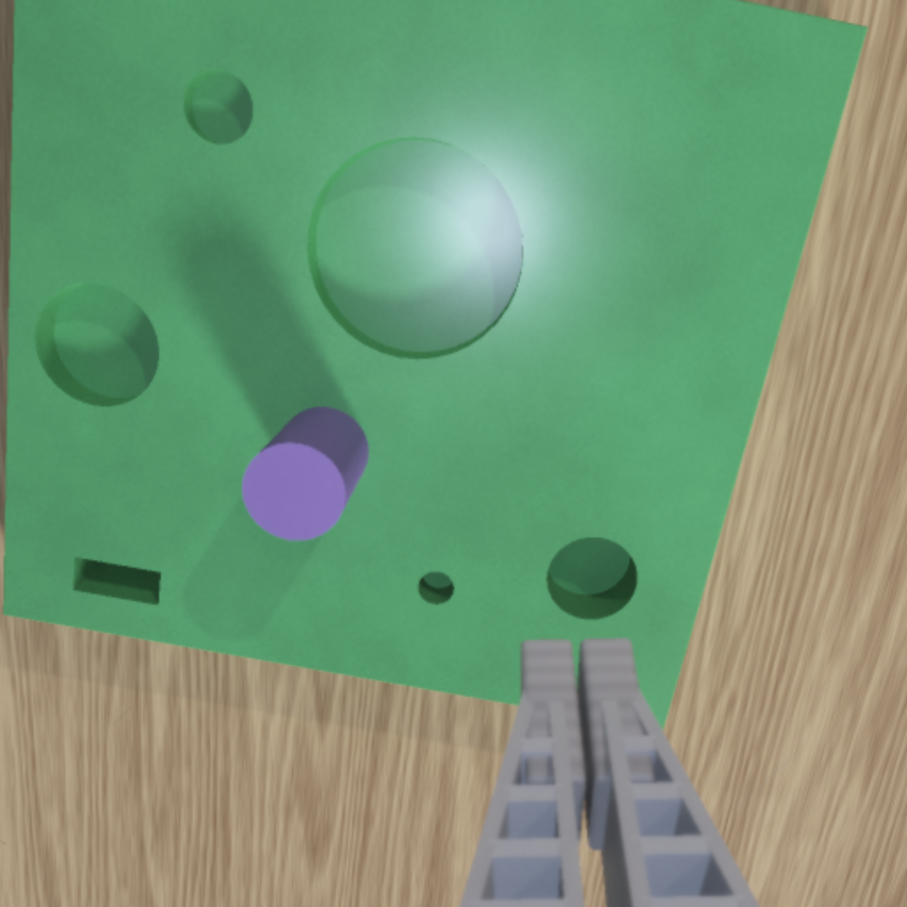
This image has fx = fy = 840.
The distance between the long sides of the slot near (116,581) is 0.010m.
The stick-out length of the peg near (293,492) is 0.033m.
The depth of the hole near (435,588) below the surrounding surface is 0.010m.
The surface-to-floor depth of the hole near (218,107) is 0.006m.
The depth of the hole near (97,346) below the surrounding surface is 0.009m.
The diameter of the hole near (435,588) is 0.010m.
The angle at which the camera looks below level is 72°.
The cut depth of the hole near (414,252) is 0.010m.
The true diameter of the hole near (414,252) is 0.054m.
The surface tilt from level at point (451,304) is 0°.
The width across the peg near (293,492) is 0.024m.
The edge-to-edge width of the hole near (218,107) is 0.017m.
